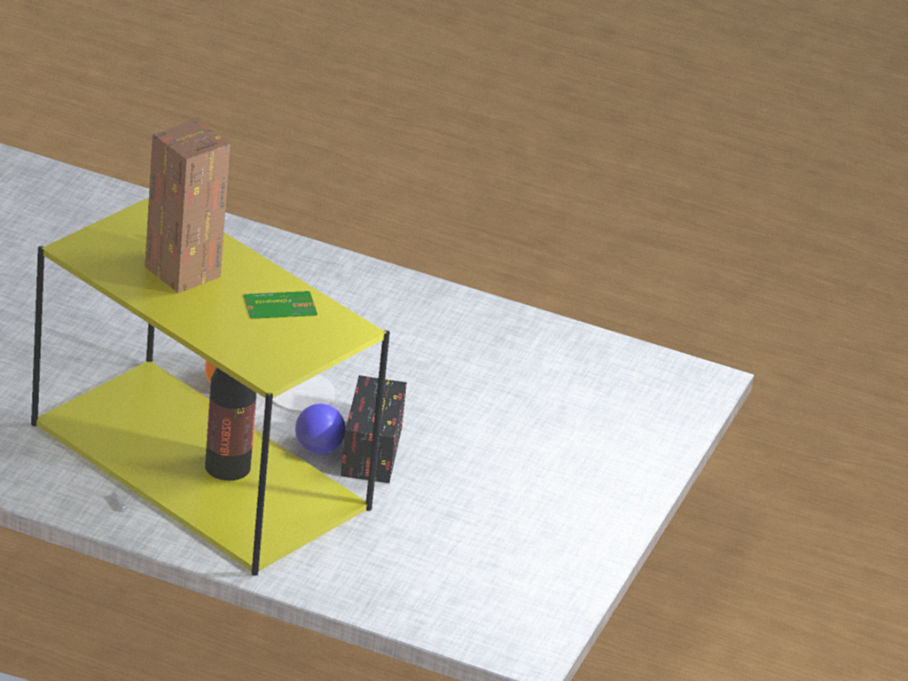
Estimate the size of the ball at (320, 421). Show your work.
Physical size ~ 6.5 cm
Endpoints: (320, 403), (320, 453)
Apparent size = 453 - 403 = 50 px
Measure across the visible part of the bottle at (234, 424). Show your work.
Physical size ~ 5.9 cm
Endpoints: (207, 422), (253, 426)
Apparent size = sqrt((253 - 207)**2 + (426 - 422)**2) = 46 px
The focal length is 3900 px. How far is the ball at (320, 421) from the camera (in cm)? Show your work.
Depth = focal length * physical size / apparent size = 3900 * 6.5 / 50 = 507.0 cm
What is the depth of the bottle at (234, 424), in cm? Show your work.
Depth = focal length * physical size / apparent size = 3900 * 5.9 / 46 = 500.2 cm
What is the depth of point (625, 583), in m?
4.960
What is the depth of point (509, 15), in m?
7.625
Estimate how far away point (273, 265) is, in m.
4.962
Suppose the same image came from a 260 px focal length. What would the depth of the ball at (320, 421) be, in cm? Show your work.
Depth = focal length * physical size / apparent size = 260 * 6.5 / 50 = 33.8 cm
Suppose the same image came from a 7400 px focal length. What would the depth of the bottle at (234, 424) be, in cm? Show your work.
Depth = focal length * physical size / apparent size = 7400 * 5.9 / 46 = 949.1 cm
